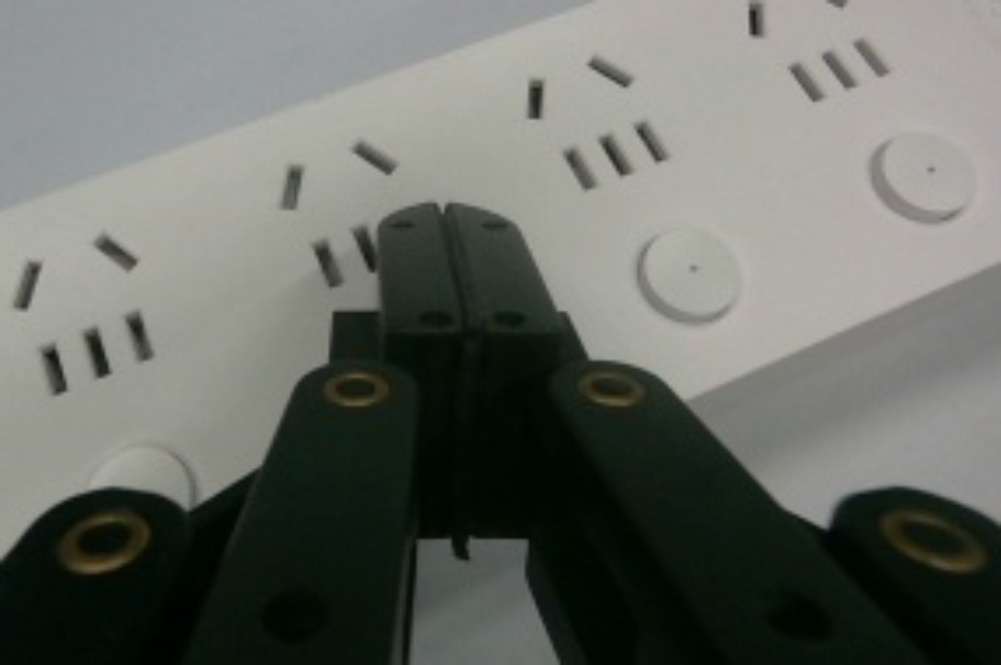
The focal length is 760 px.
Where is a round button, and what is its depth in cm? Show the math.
Pixel: (691, 264)
Opposite edges: (638, 274), (736, 274)
Apparent size = 736 - 638 = 98 px
Physical size: about 1.5 cm
Distance from the camera = focal length * physical size / apparent size = 760 * 1.5 / 98 = 11.6 cm
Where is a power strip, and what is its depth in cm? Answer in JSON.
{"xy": [778, 141], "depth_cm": 12.2}
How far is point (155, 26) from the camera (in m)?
0.172
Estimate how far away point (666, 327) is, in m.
0.112
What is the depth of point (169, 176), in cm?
12.1
